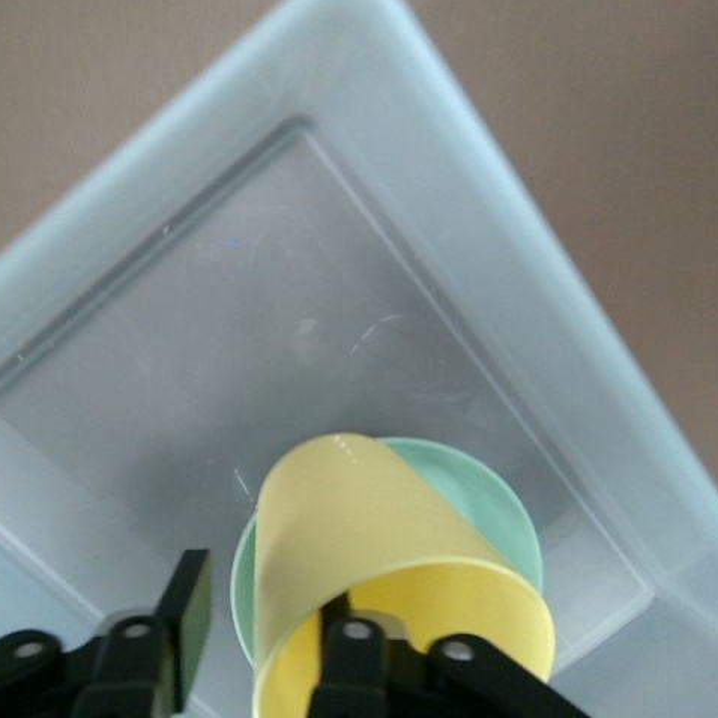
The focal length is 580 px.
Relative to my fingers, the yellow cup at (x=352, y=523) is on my right.
